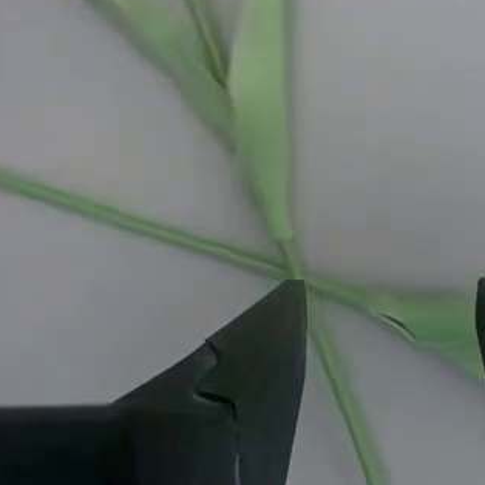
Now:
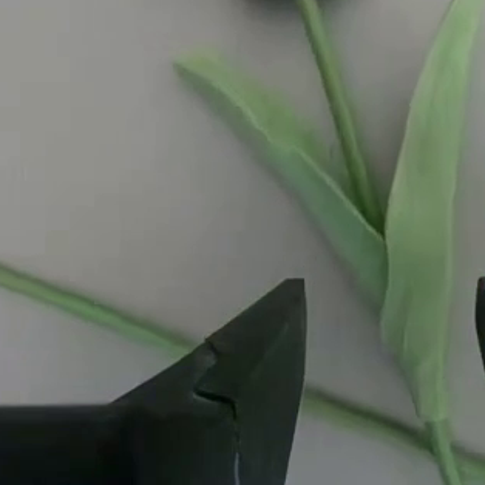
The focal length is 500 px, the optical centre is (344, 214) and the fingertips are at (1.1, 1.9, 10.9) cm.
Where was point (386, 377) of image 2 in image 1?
[241, 208]
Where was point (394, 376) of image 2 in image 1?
[248, 205]
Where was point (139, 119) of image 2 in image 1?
[42, 21]
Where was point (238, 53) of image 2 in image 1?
out of view
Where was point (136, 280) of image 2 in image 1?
[49, 155]
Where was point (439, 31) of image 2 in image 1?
out of view
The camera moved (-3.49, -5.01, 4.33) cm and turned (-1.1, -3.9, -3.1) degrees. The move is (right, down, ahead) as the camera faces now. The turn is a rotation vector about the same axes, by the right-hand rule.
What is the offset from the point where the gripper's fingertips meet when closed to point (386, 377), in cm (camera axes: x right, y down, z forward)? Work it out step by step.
In image 1: (241, 208)
Lens distortion: small
With the camera's turn undone = (241, 208) rotated by (1.1, 3.9, 3.1) degrees = (277, 194)
Parallax in y = 194 - 377 = -183 px
Pixels from centre = 194 - 214 = -20 px
Depth = (focal length * move down - pixels from centre * move ahead) / parallax = (500 * (-5.01) - (-20) * 4.33) / (-183) = (-2505 - (-86.6)) / (-183) = -2418.4 / (-183) = 13.2 cm
Right of the camera = (x - centre x) * depth / focal length = (386 - 344) * 13.2 / 500 = 1.1 cm
Down from the camera = (y - centre y) * depth / focal length = (377 - 214) * 13.2 / 500 = 4.3 cm
From the fingertips = (right, down, depth) - fingertips = (1.1, 4.3, 13.2) - (1.1, 1.9, 10.9) = (0.0, 2.4, 2.3) cm
If I closed now, would that point be between the fingertips? no
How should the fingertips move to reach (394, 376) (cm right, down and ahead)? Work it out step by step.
In image 1: (248, 205)
Lens distortion: small
With the camera's turn undone = (248, 205) rotated by (1.1, 3.9, 3.1) degrees = (284, 191)
Parallax in y = 191 - 376 = -185 px
Pixels from centre = 191 - 214 = -23 px
Depth = (focal length * move down - pixels from centre * move ahead) / parallax = (500 * (-5.01) - (-23) * 4.33) / (-185) = (-2505 - (-99.59)) / (-185) = -2405.41 / (-185) = 13.0 cm
Right of the camera = (x - centre x) * depth / focal length = (394 - 344) * 13.0 / 500 = 1.3 cm
Down from the camera = (y - centre y) * depth / focal length = (376 - 214) * 13.0 / 500 = 4.2 cm
From the fingertips = (right, down, depth) - fingertips = (1.3, 4.2, 13.0) - (1.1, 1.9, 10.9) = (0.2, 2.3, 2.1) cm
If I closed now, would that point be between the fingertips? no
